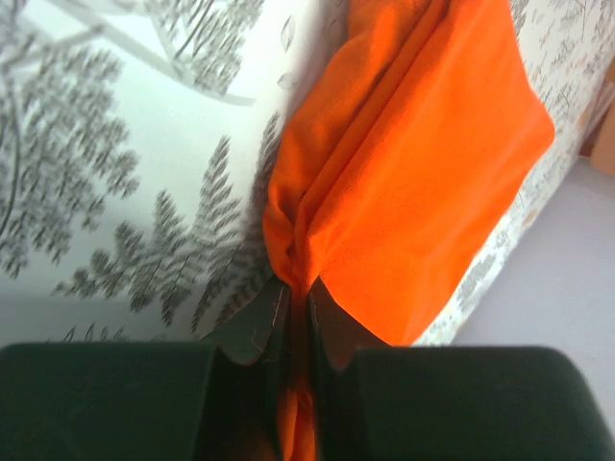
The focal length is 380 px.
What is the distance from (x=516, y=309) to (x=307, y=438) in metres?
0.72

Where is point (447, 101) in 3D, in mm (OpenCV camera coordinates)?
(59, -53, 150)

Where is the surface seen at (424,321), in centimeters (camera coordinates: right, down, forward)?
(8.0, 5.6, 24.3)

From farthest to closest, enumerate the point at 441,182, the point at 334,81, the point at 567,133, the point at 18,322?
the point at 567,133
the point at 441,182
the point at 334,81
the point at 18,322

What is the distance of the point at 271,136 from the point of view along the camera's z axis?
0.11 m

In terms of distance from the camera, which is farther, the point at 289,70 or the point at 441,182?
the point at 441,182

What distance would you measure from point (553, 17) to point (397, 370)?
27.9cm

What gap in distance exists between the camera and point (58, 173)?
0.07m

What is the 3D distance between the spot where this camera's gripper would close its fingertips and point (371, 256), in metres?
0.04

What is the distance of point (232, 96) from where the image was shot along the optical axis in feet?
0.31

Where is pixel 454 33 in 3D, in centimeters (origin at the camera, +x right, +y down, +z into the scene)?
(4.8, -6.3, 11.7)

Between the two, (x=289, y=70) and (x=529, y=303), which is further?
(x=529, y=303)

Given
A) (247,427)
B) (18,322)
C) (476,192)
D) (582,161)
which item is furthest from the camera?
(582,161)

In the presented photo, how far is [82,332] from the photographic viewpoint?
97mm

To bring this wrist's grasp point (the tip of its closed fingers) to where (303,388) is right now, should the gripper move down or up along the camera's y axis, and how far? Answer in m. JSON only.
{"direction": "down", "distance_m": 0.034}

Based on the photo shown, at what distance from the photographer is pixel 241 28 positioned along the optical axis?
0.09 meters

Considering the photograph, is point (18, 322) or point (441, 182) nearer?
point (18, 322)

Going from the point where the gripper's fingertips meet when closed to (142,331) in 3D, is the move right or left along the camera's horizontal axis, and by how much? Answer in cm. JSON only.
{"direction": "left", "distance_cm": 4.6}

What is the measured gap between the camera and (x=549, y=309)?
2.288ft

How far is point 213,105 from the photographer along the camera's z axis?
0.298 feet

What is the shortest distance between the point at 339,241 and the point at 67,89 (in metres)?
0.09

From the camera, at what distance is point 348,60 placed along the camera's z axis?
108 millimetres

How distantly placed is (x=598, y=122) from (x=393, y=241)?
0.56 meters

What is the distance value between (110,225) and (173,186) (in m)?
0.02

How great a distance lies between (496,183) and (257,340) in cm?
20.4

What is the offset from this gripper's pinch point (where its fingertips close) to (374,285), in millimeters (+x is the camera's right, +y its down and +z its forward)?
(37, 7, 33)

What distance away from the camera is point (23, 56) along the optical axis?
61mm
